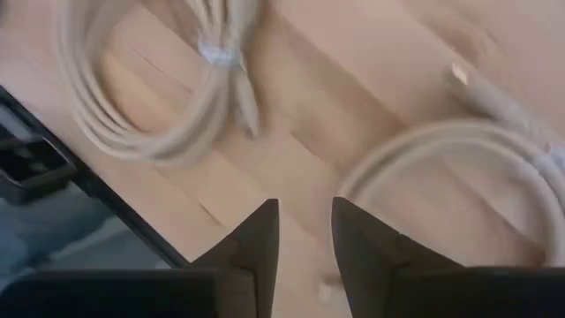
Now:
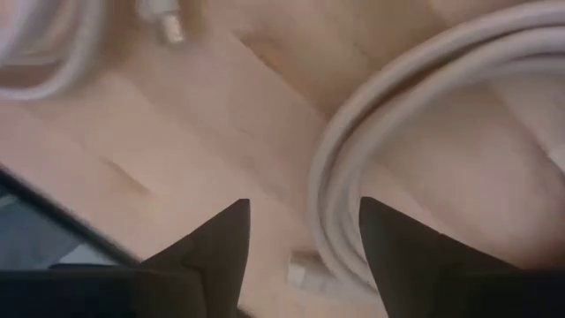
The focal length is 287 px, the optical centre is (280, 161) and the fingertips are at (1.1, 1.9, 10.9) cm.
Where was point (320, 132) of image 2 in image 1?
[338, 187]
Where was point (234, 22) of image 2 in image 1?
[286, 124]
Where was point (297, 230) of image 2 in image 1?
[324, 257]
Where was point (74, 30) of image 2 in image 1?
[199, 131]
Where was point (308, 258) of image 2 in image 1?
[336, 280]
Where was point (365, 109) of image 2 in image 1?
[363, 173]
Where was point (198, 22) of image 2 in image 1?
[268, 125]
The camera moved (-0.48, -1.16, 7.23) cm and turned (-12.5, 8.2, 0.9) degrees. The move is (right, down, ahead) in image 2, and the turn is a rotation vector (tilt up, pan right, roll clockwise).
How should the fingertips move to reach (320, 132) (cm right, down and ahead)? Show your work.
Match in image 1: (338, 187)
Lens distortion: small
With the camera's turn undone = (338, 187) rotated by (12.5, -8.2, -0.9) degrees = (296, 124)
Disparity in x = 296 − 320 = -24 px
Pixels from centre = 296 − 280 = 16 px
Depth = (focal length × move right − pixels from centre × move ahead) / disparity = (287 × (-0.48) − 16 × 7.23) / (-24) = (-137.76 − 115.68) / (-24) = -253.44 / (-24) = 10.6 cm
Right of the camera = (x − centre x) × depth / focal length = (320 − 280) × 10.6 / 287 = 1.5 cm
Down from the camera = (y − centre y) × depth / focal length = (132 − 161) × 10.6 / 287 = -1.1 cm
From the fingertips = (right, down, depth) − fingertips = (1.5, -1.1, 10.6) − (1.1, 1.9, 10.9) = (0.4, -3.0, -0.3) cm
Would the fingertips close on that exact spot? no
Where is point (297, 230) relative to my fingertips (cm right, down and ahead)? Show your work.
Match in image 1: (324, 257)
Lens distortion: small
With the camera's turn undone = (324, 257) rotated by (12.5, -8.2, -0.9) degrees = (282, 190)
Disparity in y = 190 − 230 = -40 px
Pixels from centre = 190 − 161 = 29 px
Depth = (focal length × move down − pixels from centre × move ahead) / disparity = (287 × (-1.16) − 29 × 7.23) / (-40) = (-332.92 − 209.67) / (-40) = -542.59 / (-40) = 13.6 cm
Right of the camera = (x − centre x) × depth / focal length = (297 − 280) × 13.6 / 287 = 0.8 cm
Down from the camera = (y − centre y) × depth / focal length = (230 − 161) × 13.6 / 287 = 3.3 cm
From the fingertips = (right, down, depth) − fingertips = (0.8, 3.3, 13.6) − (1.1, 1.9, 10.9) = (-0.3, 1.4, 2.7) cm
Would the fingertips close on that exact spot? no
